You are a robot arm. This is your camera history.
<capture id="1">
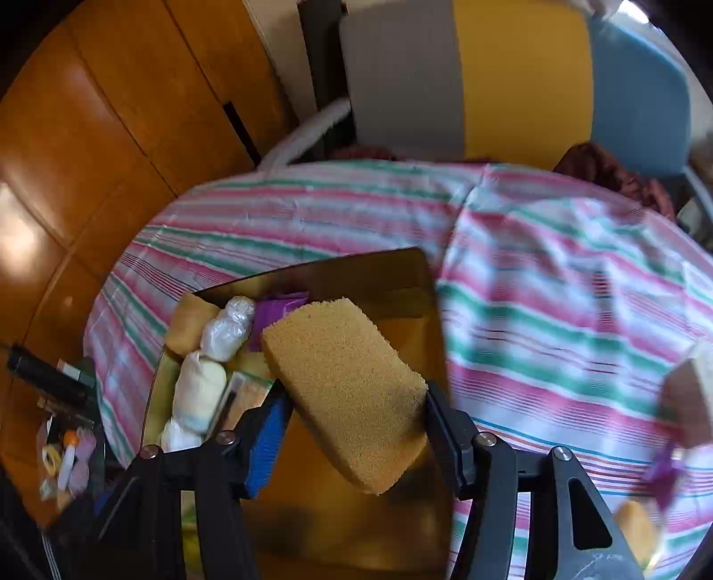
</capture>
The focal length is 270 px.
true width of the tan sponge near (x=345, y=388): 44mm
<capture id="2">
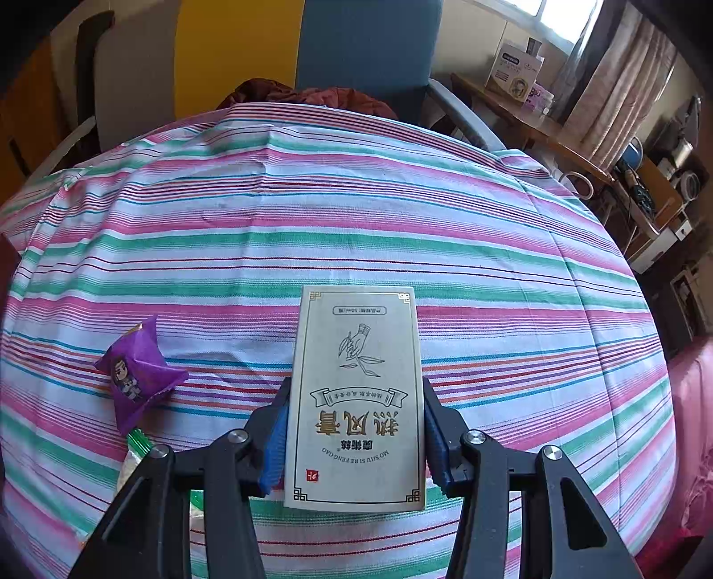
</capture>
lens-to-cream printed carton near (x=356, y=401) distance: 97mm
